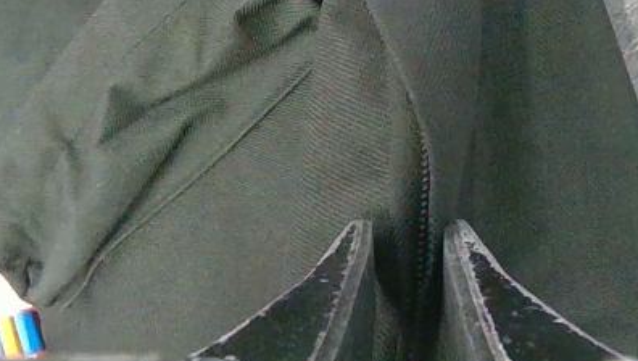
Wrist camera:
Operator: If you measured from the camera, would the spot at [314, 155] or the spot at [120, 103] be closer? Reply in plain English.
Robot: Going with the spot at [314, 155].
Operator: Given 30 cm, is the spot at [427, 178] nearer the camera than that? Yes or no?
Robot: yes
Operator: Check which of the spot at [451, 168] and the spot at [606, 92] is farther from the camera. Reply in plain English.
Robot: It's the spot at [606, 92].
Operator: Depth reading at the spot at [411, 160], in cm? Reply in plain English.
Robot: 15.1 cm or so.
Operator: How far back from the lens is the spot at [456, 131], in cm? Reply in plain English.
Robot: Roughly 14.8 cm.
